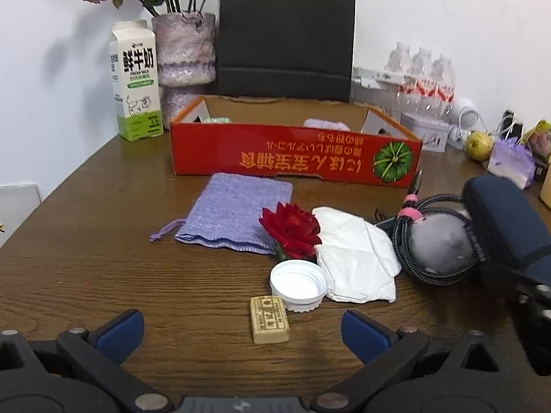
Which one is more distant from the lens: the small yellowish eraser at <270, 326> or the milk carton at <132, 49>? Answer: The milk carton.
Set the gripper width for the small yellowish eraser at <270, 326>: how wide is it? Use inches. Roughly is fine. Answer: Approx. 1 inch.
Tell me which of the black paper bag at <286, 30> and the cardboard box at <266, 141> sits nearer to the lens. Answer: The cardboard box.
